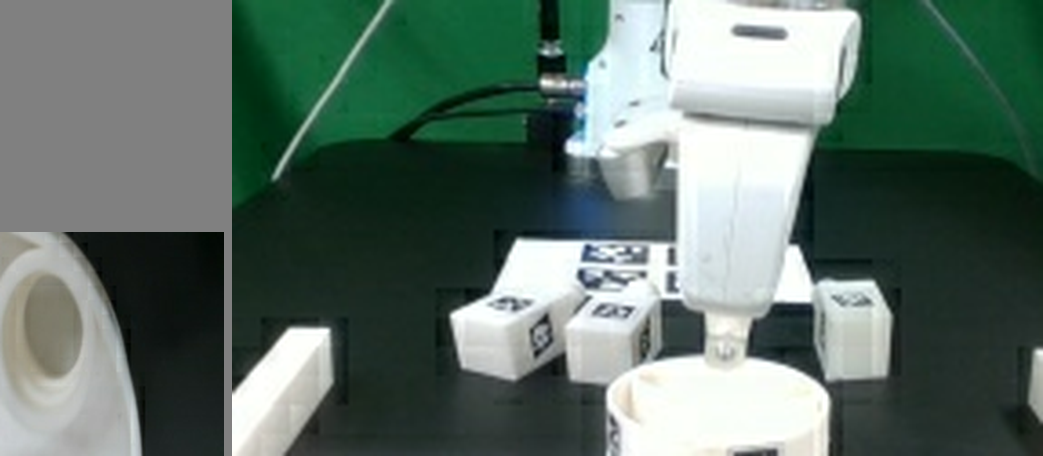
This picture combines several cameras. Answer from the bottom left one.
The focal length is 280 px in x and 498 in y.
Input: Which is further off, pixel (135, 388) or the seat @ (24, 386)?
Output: Pixel (135, 388)
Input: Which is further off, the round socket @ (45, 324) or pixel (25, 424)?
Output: The round socket @ (45, 324)
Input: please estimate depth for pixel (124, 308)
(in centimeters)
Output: 11.7 centimeters
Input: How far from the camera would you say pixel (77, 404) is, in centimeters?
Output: 9.2 centimeters
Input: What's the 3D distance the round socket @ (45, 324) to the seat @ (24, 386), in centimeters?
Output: 2.1 centimeters
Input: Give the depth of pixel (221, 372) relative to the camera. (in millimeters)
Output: 121 millimeters
